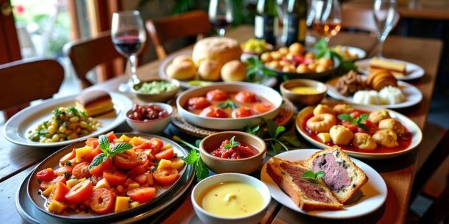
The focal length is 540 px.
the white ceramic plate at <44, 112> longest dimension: 300 millimeters.
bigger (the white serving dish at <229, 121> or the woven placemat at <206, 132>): The woven placemat.
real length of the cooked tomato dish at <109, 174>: 262 millimeters.
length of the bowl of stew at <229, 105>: 243 millimeters.
